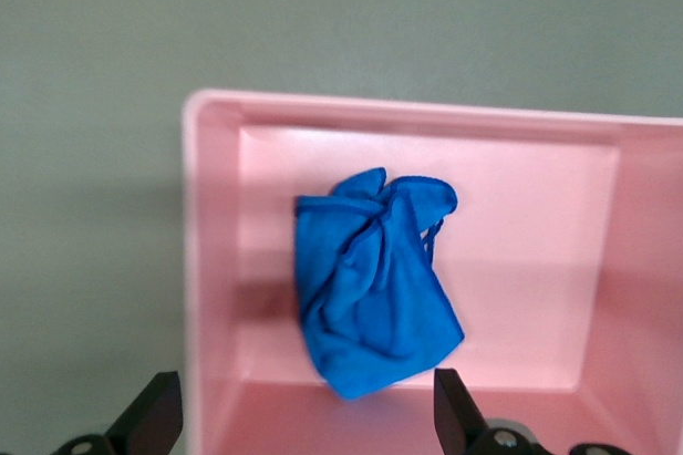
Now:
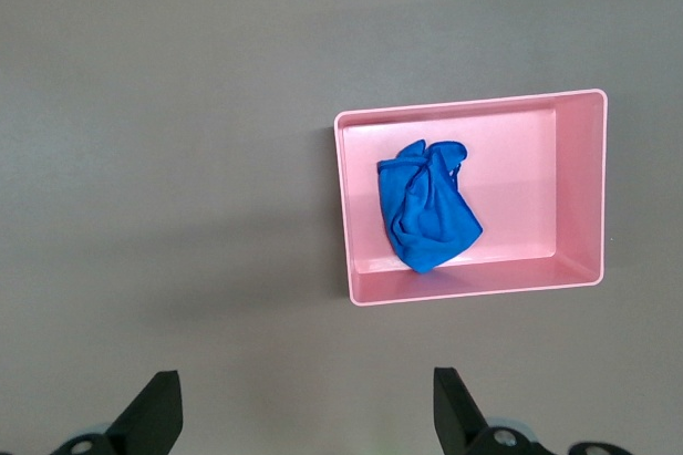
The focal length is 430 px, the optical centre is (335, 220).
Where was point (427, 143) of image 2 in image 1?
[390, 175]
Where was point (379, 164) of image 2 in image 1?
[298, 201]
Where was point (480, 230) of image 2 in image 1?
[461, 337]
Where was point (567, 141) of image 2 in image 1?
[635, 207]
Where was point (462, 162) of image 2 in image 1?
[446, 216]
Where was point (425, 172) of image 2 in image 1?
[376, 230]
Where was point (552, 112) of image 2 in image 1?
[613, 152]
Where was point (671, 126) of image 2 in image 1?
out of view
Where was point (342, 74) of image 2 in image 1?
[251, 27]
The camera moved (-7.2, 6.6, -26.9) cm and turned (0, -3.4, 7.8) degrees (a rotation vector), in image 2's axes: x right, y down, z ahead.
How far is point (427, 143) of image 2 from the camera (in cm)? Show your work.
Match in image 1: (390, 175)
Lens distortion: small
Corrected for the turn = (390, 175) rotated by (0, 3.4, -7.8) degrees = (409, 166)
Disparity in y = 166 - 143 = 23 px
Pixels from centre = 166 - 220 = -54 px
Depth = (focal length · move down - pixels from centre · move ahead) / disparity = (430 · 6.6 - (-54) · (-26.9)) / 23 = (2838 - 1452.6) / 23 = 1385.4 / 23 = 60.2 cm
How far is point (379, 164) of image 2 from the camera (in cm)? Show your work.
Match in image 1: (298, 201)
Lens distortion: small
Corrected for the turn = (298, 201) rotated by (0, 3.4, -7.8) degrees = (321, 205)
Disparity in x = 321 - 379 = -58 px
Pixels from centre = 321 - 335 = -14 px
Depth = (focal length · move right - pixels from centre · move ahead) / disparity = (430 · (-7.2) - (-14) · (-26.9)) / (-58) = (-3096 - 376.6) / (-58) = -3472.6 / (-58) = 59.9 cm
